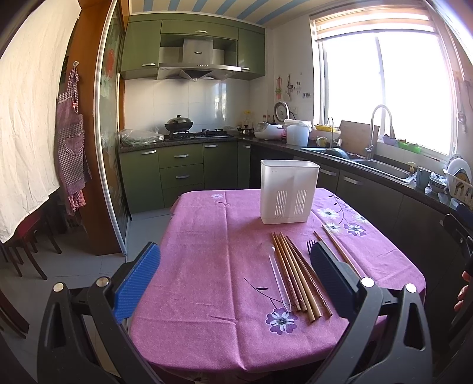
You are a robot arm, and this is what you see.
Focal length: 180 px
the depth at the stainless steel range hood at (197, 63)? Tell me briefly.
154.5cm.
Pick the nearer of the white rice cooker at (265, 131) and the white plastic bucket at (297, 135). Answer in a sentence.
That's the white plastic bucket.
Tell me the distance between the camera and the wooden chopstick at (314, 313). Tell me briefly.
Roughly 21.4cm from the viewpoint.
